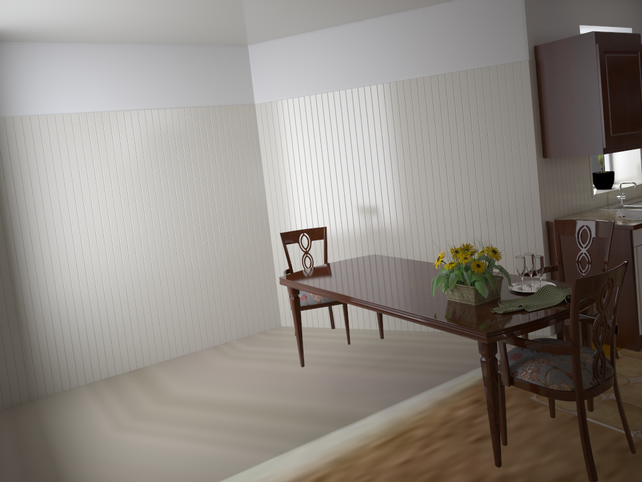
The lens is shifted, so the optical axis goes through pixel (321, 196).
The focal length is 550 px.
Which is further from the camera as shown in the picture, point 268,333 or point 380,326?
point 268,333

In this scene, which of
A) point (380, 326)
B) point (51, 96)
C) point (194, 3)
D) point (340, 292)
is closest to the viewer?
point (340, 292)

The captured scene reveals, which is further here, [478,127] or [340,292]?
[478,127]

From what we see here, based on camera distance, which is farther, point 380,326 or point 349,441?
point 380,326

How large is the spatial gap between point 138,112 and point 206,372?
2001mm

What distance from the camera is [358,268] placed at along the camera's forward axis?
332cm

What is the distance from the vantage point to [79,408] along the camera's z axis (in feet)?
11.8

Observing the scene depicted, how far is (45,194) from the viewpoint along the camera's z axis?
387cm

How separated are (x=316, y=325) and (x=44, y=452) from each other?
227cm

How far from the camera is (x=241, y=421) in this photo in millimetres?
3174

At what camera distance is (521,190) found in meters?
3.93

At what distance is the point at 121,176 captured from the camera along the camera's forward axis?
163 inches

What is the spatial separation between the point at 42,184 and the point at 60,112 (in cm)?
52

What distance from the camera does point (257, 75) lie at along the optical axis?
4.71 meters

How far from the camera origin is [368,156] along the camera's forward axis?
4370mm

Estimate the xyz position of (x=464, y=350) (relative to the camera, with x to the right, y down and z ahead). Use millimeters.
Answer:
(1003, 1072, 3864)

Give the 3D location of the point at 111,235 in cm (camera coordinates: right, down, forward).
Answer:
(-156, 29, 411)

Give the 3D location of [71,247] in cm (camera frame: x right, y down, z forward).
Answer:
(-178, 36, 397)

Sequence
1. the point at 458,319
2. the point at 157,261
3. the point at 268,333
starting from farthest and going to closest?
the point at 268,333 > the point at 157,261 > the point at 458,319

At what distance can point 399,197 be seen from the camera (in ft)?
14.1

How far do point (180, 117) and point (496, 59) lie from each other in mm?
2420

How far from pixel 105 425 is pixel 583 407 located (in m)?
2.66

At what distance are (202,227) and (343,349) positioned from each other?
1483 mm
